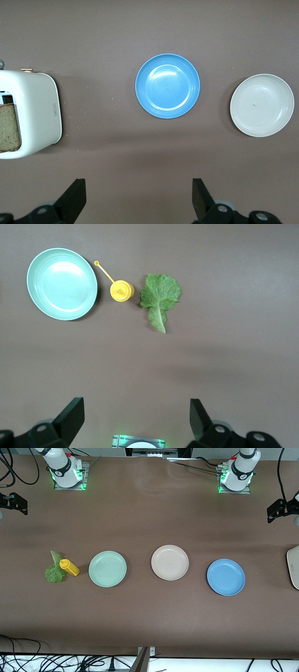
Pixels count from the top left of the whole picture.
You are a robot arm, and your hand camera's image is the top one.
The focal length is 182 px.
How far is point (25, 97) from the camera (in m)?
0.438
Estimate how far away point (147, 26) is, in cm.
55.4
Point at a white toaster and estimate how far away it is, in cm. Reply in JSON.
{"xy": [32, 114], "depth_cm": 45.5}
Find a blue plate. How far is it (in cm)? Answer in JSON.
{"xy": [167, 86], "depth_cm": 56.9}
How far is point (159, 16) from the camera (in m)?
0.550
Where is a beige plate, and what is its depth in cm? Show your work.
Location: (261, 105)
Endpoints: (261, 73), (261, 136)
Size in the image = 136 − 73 = 63 px
Real size ≈ 19.7 cm
Distance = focal length × real size ÷ size in the image = 182 × 19.7 ÷ 63 = 56.9 cm
